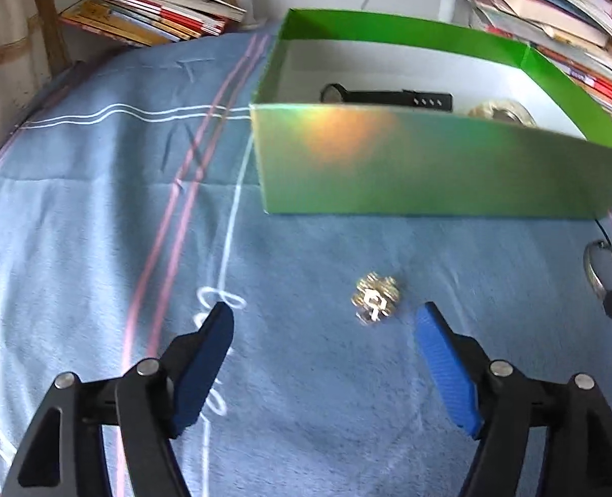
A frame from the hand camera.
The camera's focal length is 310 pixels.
Estimate how far the small knobbly gold-and-silver brooch at x=374, y=298 lies from the open rectangular green box at x=425, y=167 in the physical scene. I need it in centimetres.

approx. 7.0 cm

Range to the worktop at x=70, y=233, in centimetres?

approx. 17.8 cm

Give me the depth of the black watch at x=385, y=98. I need it in centimetres.

approx. 22.1 cm

Camera-wise, the spot at pixel x=94, y=70 or the open rectangular green box at x=425, y=167, which is closer?

the open rectangular green box at x=425, y=167

Quick one: depth of the spot at pixel x=415, y=333, in centimetres?

approx. 14.2 cm

What's the z-distance of the spot at pixel x=140, y=142 from the camera, in centimetres?

approx. 23.0 cm

Compute the depth of the small knobbly gold-and-silver brooch at x=374, y=298 in camera coordinates. I need it in centimetres.

approx. 14.2 cm

